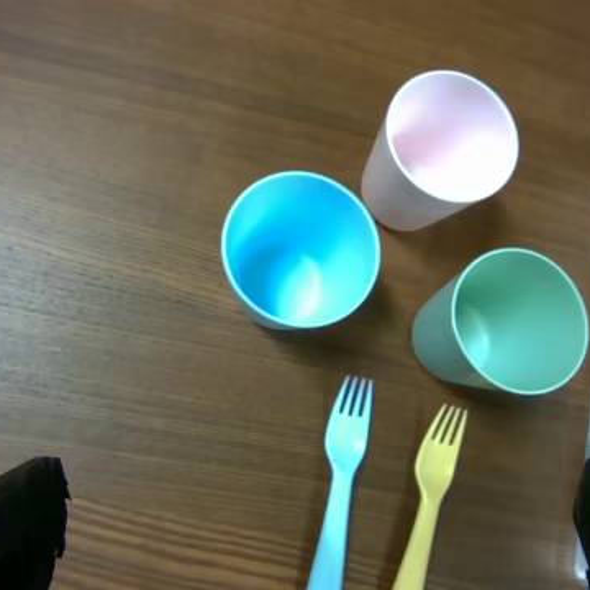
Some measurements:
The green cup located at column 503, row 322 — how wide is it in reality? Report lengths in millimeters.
95 mm
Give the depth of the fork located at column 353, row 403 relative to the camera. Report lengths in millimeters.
329 mm
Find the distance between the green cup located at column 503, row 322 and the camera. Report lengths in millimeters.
340 mm
